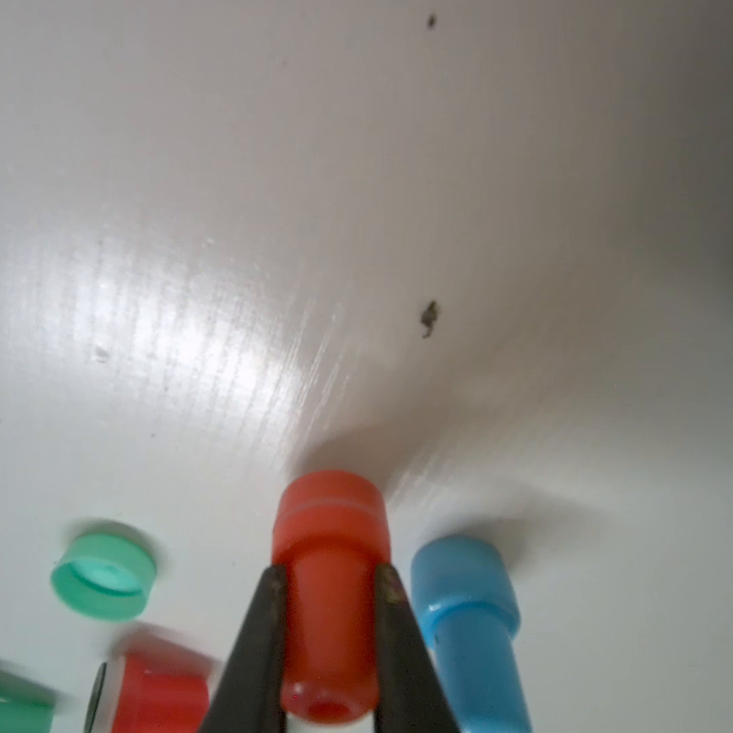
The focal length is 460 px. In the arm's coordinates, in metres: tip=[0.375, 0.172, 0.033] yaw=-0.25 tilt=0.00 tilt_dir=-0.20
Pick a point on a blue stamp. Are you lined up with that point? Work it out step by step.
Blue stamp: pixel (463, 595)
Going straight down, the gripper lands at: (332, 599)
Error right in the image ≈ 0.031 m
Error up in the image ≈ -0.014 m
Image right, in the arm's axes = (cos(yaw), sin(yaw)) = (cos(-0.25), sin(-0.25)) = (0.969, -0.247)
Image up, in the arm's axes = (-sin(yaw), cos(yaw)) = (0.247, 0.969)
Move = error right × image right + error up × image up = 0.031 × (0.969, -0.247) + (-0.014) × (0.247, 0.969) = (0.027, -0.021) m
Target = tip + move = (0.375, 0.172) + (0.027, -0.021) = (0.402, 0.151) m
Length of the move = √(0.027² + (-0.021)²) = 0.034 m
Lined up (within 0.02 m)? 0.034 ≥ 0.02, so no
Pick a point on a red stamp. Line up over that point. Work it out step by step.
Red stamp: pixel (330, 514)
Going straight down, the gripper lands at: (332, 599)
Error right in the image ≈ -0.001 m
Error up in the image ≈ 0.015 m
Image right, in the arm's axes = (cos(yaw), sin(yaw)) = (cos(-0.25), sin(-0.25)) = (0.969, -0.247)
Image up, in the arm's axes = (-sin(yaw), cos(yaw)) = (0.247, 0.969)
Move = error right × image right + error up × image up = -0.001 × (0.969, -0.247) + 0.015 × (0.247, 0.969) = (0.003, 0.015) m
Target = tip + move = (0.375, 0.172) + (0.003, 0.015) = (0.378, 0.187) m
Length of the move = √(0.003² + 0.015²) = 0.015 m
Already lined up (within 0.02 m)? 0.015 < 0.02, so yes
